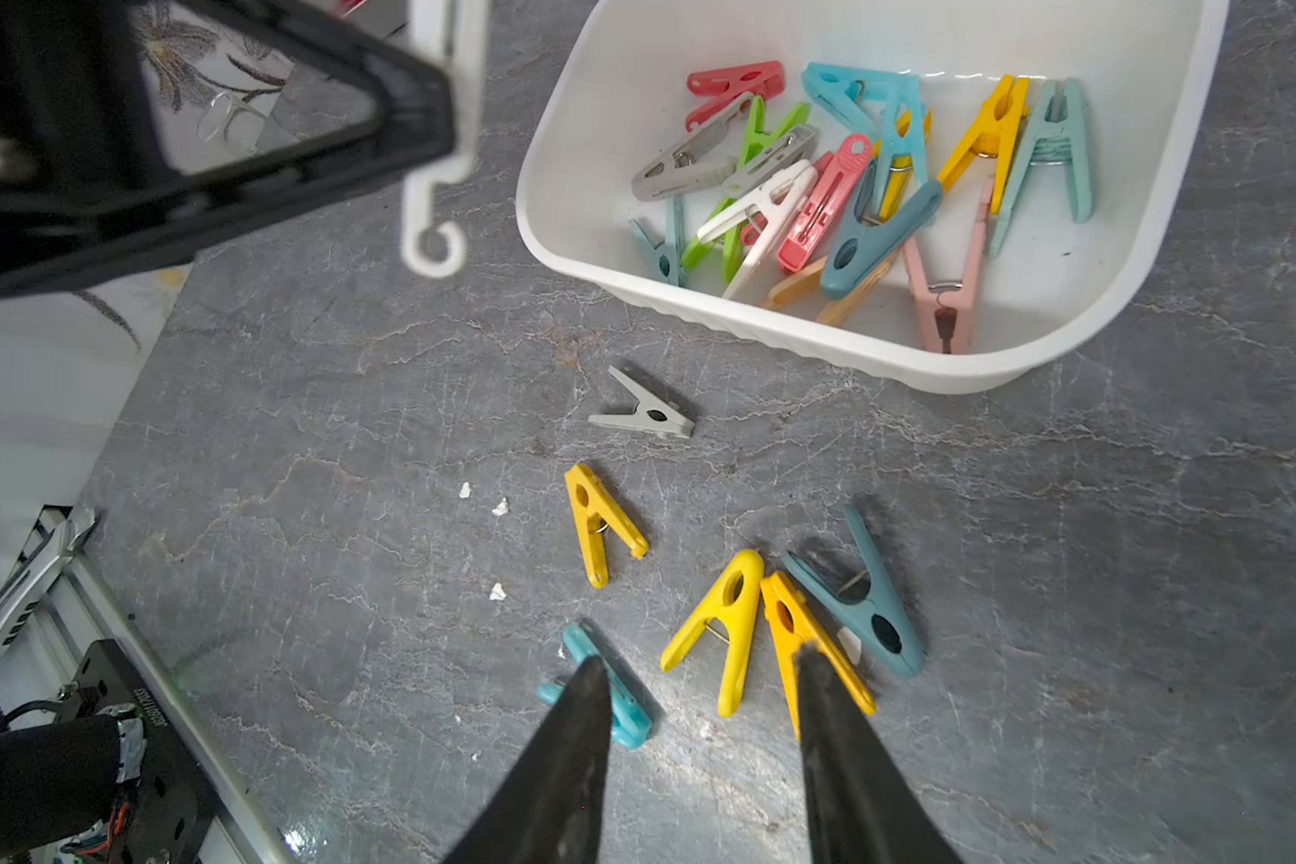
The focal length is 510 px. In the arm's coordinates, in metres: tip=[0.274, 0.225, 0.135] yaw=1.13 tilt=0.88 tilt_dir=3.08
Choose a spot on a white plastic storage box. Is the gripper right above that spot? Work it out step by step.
White plastic storage box: pixel (1112, 23)
Spot straight below the gripper: (816, 640)
Error right in the image ≈ 0.126 m
Error up in the image ≈ 0.199 m
Image right, in the arm's axes = (cos(yaw), sin(yaw)) = (cos(1.13), sin(1.13)) = (0.427, 0.904)
Image up, in the arm's axes = (-sin(yaw), cos(yaw)) = (-0.904, 0.427)
Move = error right * image right + error up * image up = 0.126 * (0.427, 0.904) + 0.199 * (-0.904, 0.427) = (-0.126, 0.199) m
New position = tip + move = (0.274, 0.225) + (-0.126, 0.199) = (0.148, 0.424) m
Length of the move = sqrt((-0.126)^2 + 0.199^2) = 0.236 m
Lined up (within 0.02 m)? 0.236 >= 0.02, so no
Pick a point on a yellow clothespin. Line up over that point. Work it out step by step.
Yellow clothespin: pixel (730, 605)
Spot straight below the gripper: (816, 640)
Error right in the image ≈ -0.035 m
Error up in the image ≈ 0.011 m
Image right, in the arm's axes = (cos(yaw), sin(yaw)) = (cos(1.13), sin(1.13)) = (0.427, 0.904)
Image up, in the arm's axes = (-sin(yaw), cos(yaw)) = (-0.904, 0.427)
Move = error right * image right + error up * image up = -0.035 * (0.427, 0.904) + 0.011 * (-0.904, 0.427) = (-0.025, -0.027) m
New position = tip + move = (0.274, 0.225) + (-0.025, -0.027) = (0.249, 0.198) m
Length of the move = sqrt((-0.025)^2 + (-0.027)^2) = 0.037 m
Already lined up (within 0.02 m)? 0.037 >= 0.02, so no
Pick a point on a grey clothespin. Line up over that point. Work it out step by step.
Grey clothespin: pixel (654, 416)
Spot straight below the gripper: (816, 640)
Error right in the image ≈ -0.072 m
Error up in the image ≈ 0.091 m
Image right, in the arm's axes = (cos(yaw), sin(yaw)) = (cos(1.13), sin(1.13)) = (0.427, 0.904)
Image up, in the arm's axes = (-sin(yaw), cos(yaw)) = (-0.904, 0.427)
Move = error right * image right + error up * image up = -0.072 * (0.427, 0.904) + 0.091 * (-0.904, 0.427) = (-0.113, -0.026) m
New position = tip + move = (0.274, 0.225) + (-0.113, -0.026) = (0.161, 0.199) m
Length of the move = sqrt((-0.113)^2 + (-0.026)^2) = 0.116 m
Already lined up (within 0.02 m)? 0.116 >= 0.02, so no
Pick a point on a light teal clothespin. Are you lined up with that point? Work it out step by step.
Light teal clothespin: pixel (1056, 133)
Spot straight below the gripper: (816, 640)
Error right in the image ≈ 0.108 m
Error up in the image ≈ 0.175 m
Image right, in the arm's axes = (cos(yaw), sin(yaw)) = (cos(1.13), sin(1.13)) = (0.427, 0.904)
Image up, in the arm's axes = (-sin(yaw), cos(yaw)) = (-0.904, 0.427)
Move = error right * image right + error up * image up = 0.108 * (0.427, 0.904) + 0.175 * (-0.904, 0.427) = (-0.112, 0.172) m
New position = tip + move = (0.274, 0.225) + (-0.112, 0.172) = (0.162, 0.397) m
Length of the move = sqrt((-0.112)^2 + 0.172^2) = 0.205 m
Lined up (within 0.02 m)? 0.205 >= 0.02, so no
